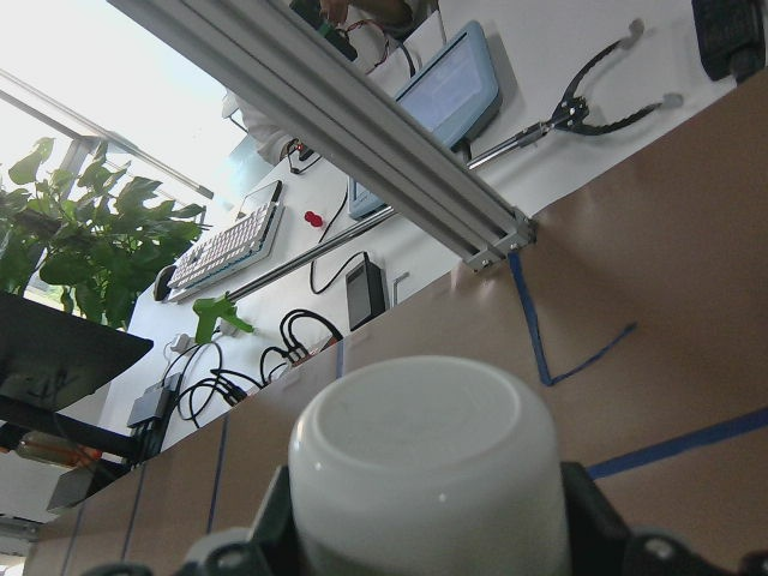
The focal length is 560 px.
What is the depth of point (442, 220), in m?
0.478
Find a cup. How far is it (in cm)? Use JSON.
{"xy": [425, 462], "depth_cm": 10.3}
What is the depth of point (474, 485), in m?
0.099
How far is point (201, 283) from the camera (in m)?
1.279
